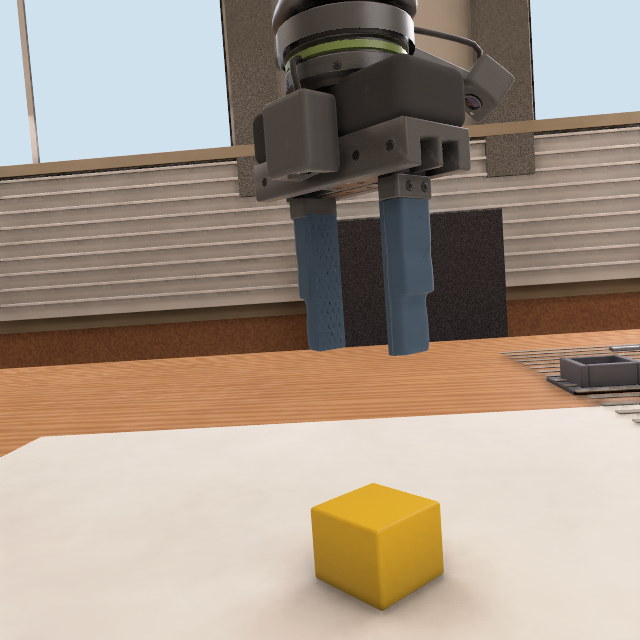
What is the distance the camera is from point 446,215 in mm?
1871

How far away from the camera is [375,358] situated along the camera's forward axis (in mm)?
1226

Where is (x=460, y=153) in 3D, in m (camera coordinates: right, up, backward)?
(0.065, 0.077, -0.275)

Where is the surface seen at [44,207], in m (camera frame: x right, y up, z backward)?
(-0.987, 0.403, -2.129)

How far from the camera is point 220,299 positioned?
6.927 ft

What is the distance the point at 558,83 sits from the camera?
6.682 feet

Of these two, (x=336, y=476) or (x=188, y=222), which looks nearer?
(x=336, y=476)

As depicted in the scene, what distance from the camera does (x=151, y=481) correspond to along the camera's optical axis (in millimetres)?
507

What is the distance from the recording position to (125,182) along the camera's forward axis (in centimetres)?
210.5

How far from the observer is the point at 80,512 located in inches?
17.57

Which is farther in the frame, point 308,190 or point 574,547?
point 574,547

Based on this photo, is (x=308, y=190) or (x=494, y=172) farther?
(x=494, y=172)

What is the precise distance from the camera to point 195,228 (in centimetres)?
208.5

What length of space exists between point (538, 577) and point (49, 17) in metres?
2.445

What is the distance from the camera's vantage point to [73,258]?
213.5 centimetres

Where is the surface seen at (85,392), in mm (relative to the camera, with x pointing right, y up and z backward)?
(-413, -128, -1046)

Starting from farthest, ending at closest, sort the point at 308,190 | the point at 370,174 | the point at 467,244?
the point at 467,244 → the point at 308,190 → the point at 370,174

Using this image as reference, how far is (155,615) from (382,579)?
11.5cm

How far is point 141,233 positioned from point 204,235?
222 millimetres

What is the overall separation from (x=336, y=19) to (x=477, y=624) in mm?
282

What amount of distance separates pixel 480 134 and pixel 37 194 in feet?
5.110

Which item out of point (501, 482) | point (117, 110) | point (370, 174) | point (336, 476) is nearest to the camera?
point (370, 174)

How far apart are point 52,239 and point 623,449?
6.753 feet
